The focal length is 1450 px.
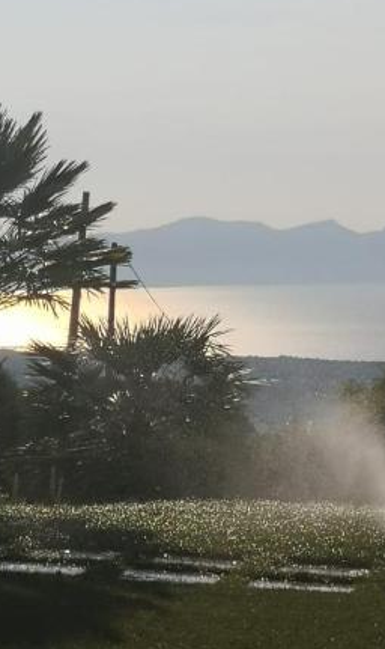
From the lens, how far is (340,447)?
30833 mm

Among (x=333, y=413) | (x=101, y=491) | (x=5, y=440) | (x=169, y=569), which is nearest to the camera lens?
(x=169, y=569)

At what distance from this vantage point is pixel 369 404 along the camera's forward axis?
34.8 meters

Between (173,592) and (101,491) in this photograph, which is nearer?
(173,592)

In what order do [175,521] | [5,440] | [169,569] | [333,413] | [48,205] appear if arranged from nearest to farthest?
[169,569] < [175,521] < [48,205] < [333,413] < [5,440]

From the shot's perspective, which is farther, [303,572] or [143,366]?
[143,366]

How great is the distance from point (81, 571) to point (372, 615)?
3328mm

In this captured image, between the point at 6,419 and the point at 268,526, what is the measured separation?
2843 centimetres

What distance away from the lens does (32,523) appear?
17.3 m

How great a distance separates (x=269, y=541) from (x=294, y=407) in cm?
2286

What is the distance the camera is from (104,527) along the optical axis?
1661 centimetres

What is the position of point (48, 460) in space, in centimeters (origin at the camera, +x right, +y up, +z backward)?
(-265, -249, -2699)

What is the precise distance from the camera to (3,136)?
20.6 m

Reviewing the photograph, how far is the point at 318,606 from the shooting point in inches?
481

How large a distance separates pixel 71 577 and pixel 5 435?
30.2 metres

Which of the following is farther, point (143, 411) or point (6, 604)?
point (143, 411)

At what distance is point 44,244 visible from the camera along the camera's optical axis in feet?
67.2

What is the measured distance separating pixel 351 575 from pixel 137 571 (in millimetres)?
2043

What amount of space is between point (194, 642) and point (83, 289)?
10.6 metres

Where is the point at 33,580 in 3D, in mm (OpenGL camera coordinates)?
(-1460, -2341, -13549)

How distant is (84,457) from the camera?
27.2 metres

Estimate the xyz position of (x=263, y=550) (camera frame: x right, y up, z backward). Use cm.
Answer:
(72, -226, -1484)

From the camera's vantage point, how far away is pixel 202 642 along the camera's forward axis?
10972 millimetres
